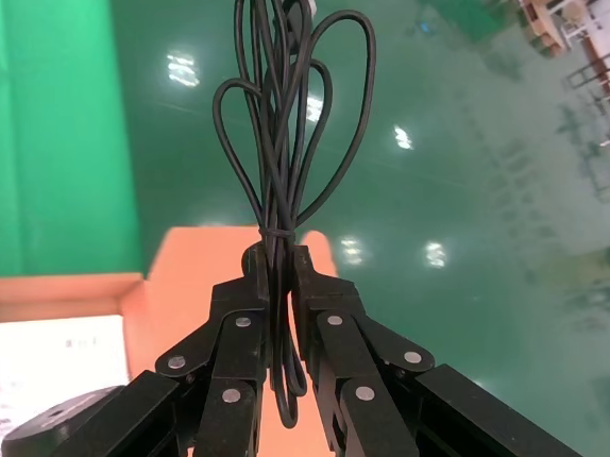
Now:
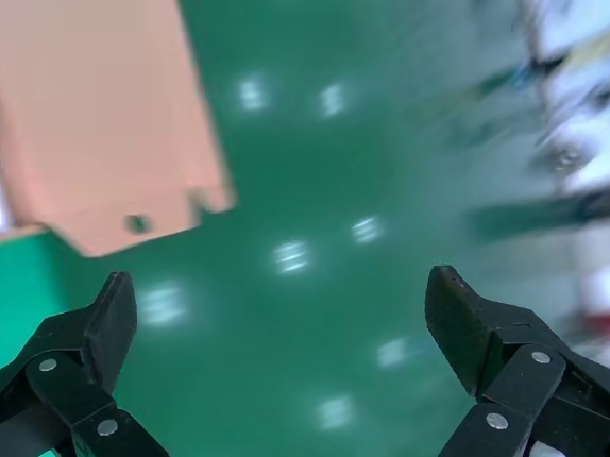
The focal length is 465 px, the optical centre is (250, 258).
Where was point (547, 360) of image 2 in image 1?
on the gripper
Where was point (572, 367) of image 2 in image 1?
on the gripper
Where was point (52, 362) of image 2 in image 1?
on the gripper
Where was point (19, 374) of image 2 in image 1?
on the gripper
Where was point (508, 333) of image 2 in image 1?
on the gripper
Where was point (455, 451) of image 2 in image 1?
on the gripper
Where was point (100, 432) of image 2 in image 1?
on the gripper
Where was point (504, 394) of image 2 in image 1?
on the gripper
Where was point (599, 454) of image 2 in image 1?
on the gripper
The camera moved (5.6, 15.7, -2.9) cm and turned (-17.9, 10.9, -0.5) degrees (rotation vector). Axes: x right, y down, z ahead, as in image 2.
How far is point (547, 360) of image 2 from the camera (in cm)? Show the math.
Match in image 1: it moves with the camera, so can't triangulate
Depth: about 9.7 cm
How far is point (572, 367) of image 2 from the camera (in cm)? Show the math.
Match in image 1: it moves with the camera, so can't triangulate
Depth: about 10.0 cm
